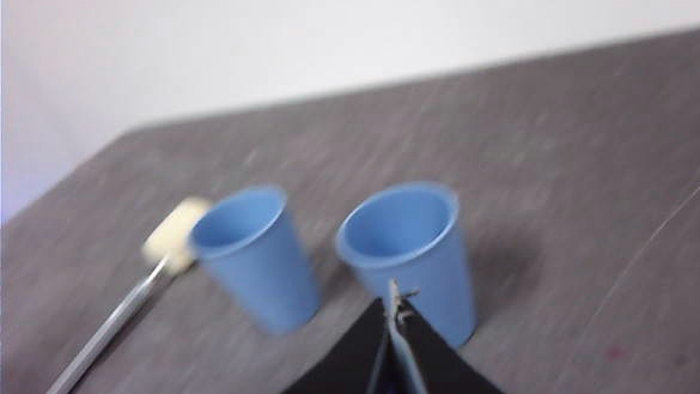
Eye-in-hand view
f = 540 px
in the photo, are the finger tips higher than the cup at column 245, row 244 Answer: no
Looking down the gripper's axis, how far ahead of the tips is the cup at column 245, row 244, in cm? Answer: about 24.5 centimeters
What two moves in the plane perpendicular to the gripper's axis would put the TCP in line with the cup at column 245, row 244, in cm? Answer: 10.7 centimeters left, then 9.6 centimeters down
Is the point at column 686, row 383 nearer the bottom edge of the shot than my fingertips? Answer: yes
